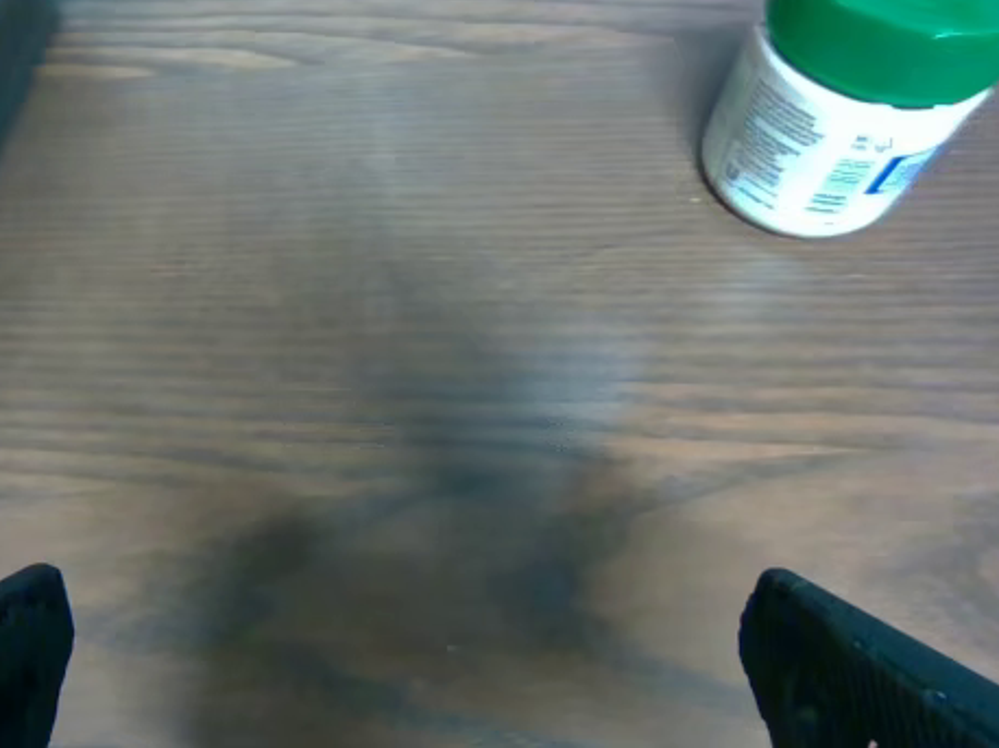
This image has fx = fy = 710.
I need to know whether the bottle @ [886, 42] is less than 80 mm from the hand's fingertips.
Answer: no
